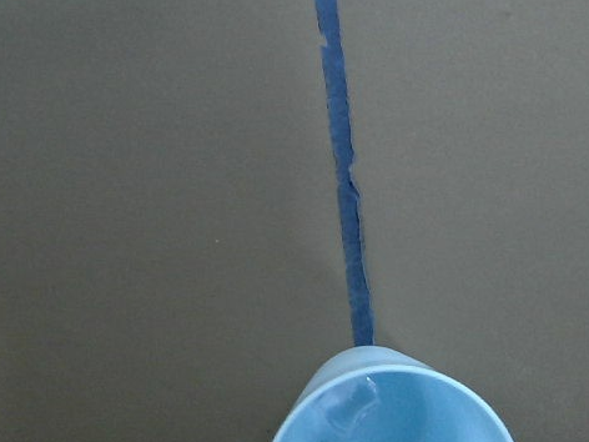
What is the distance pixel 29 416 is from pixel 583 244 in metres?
0.25

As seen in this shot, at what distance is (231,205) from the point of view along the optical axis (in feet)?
0.83

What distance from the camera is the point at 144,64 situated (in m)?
0.26

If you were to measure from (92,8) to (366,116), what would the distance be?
129 millimetres

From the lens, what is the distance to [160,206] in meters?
0.25

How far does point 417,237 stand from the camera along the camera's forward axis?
24.9cm

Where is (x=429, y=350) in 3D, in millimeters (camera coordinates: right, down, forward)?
(59, 56, 248)

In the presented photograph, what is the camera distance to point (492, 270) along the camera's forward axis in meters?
0.25

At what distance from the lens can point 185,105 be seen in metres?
0.25

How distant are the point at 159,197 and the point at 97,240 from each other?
3.2cm

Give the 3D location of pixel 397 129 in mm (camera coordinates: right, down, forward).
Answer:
(45, -40, 250)

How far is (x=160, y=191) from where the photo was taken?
25.4cm

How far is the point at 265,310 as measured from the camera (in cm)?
25.1

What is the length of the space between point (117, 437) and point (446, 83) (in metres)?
0.21

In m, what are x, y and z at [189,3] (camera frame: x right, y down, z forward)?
(-0.046, -0.096, 0.255)

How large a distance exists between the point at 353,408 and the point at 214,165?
119 millimetres

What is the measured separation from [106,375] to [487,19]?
0.745 feet

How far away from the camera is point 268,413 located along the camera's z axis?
0.25 metres
